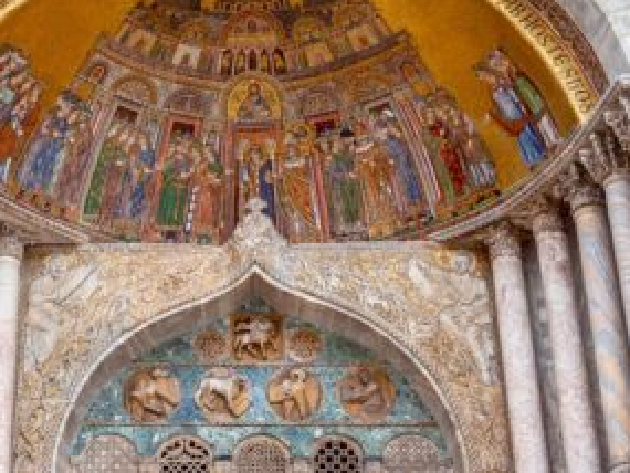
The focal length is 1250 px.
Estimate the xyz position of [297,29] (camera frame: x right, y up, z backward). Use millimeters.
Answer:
(-180, 2111, -12751)

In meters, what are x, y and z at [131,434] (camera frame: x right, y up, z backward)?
(-1.79, -1.93, -12.20)

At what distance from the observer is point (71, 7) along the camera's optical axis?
1188 cm

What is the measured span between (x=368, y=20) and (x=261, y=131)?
1595 millimetres

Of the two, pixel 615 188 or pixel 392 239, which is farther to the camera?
pixel 392 239

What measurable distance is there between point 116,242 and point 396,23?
3547 mm

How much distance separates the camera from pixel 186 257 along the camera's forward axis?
1253 cm

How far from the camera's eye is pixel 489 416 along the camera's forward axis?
12029mm

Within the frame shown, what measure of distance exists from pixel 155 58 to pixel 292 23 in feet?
4.73

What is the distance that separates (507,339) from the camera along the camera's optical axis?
12.0 meters

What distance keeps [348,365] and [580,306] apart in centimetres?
245

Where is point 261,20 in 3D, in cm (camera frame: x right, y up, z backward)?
(-54, 220, -1271)

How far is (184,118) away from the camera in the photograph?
1284cm

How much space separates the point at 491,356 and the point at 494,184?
1.67 meters

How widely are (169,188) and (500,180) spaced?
10.9 feet

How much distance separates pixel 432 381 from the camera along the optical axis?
40.1 ft

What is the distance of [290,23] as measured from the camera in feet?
41.7

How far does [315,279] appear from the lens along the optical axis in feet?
40.9

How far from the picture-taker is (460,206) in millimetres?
12599

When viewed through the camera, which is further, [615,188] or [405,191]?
[405,191]
